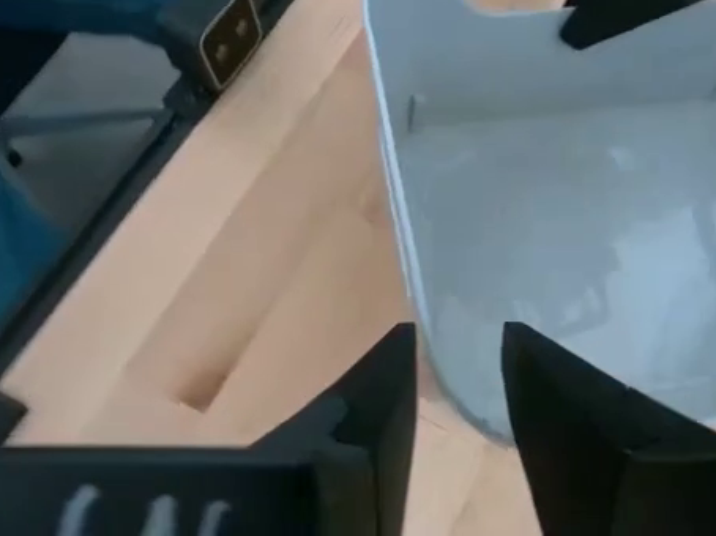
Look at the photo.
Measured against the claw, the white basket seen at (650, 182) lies right.
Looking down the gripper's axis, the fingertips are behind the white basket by 12.3 centimeters.
